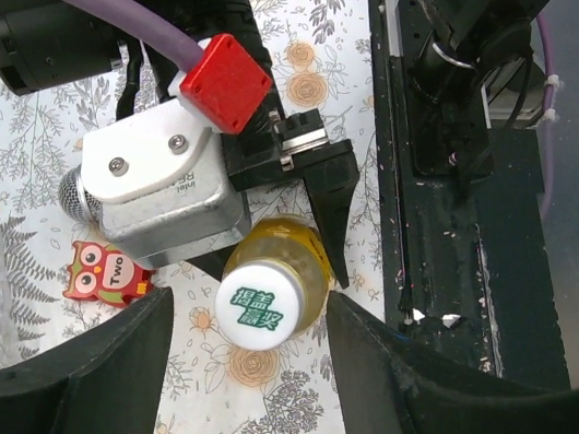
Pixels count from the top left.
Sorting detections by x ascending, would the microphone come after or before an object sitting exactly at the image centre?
before

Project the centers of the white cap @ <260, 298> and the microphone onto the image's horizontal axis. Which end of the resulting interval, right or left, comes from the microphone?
left

